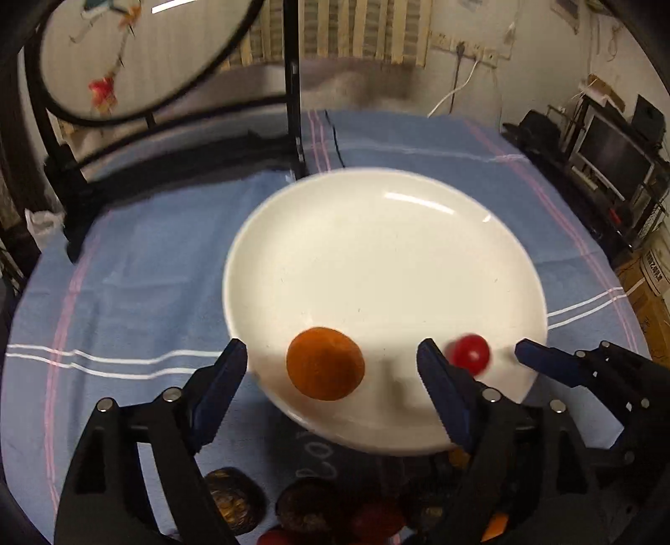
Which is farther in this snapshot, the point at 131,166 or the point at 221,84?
the point at 221,84

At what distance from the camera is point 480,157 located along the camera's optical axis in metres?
0.366

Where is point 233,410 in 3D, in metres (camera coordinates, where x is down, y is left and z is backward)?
(0.088, 0.063, -0.143)

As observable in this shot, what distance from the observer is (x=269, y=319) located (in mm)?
173

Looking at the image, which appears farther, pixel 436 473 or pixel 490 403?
pixel 436 473

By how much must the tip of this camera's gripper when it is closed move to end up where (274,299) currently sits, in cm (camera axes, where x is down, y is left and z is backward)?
(-1.7, 4.2, -5.5)

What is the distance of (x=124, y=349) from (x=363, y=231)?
0.242 metres

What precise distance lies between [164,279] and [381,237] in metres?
0.209

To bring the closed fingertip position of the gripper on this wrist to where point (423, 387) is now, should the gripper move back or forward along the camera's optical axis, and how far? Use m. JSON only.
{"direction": "forward", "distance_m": 0.022}

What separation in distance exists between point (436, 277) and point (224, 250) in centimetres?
19.2

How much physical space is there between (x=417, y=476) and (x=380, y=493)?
0.026 m

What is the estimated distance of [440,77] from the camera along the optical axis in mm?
728

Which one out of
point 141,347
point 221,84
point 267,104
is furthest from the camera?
point 221,84

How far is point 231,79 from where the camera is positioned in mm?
664

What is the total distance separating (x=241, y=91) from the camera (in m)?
0.710

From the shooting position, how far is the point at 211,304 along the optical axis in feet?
0.617

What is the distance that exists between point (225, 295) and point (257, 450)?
0.102 m

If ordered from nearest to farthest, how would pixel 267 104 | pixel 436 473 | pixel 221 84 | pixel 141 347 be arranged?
pixel 436 473, pixel 141 347, pixel 267 104, pixel 221 84

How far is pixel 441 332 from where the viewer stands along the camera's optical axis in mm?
177

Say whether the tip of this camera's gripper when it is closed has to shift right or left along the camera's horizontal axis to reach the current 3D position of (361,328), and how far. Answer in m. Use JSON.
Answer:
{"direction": "right", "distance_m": 0.022}

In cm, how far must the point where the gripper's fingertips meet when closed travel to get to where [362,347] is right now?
4.7

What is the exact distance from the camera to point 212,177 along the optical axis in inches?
12.01

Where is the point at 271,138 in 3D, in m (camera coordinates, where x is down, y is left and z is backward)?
(-0.159, 0.069, -0.263)

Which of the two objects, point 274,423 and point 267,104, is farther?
point 267,104

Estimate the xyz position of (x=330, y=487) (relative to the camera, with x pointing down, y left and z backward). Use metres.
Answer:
(0.121, 0.001, -0.111)

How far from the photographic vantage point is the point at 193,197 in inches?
10.97

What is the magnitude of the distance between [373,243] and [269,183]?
0.511 ft
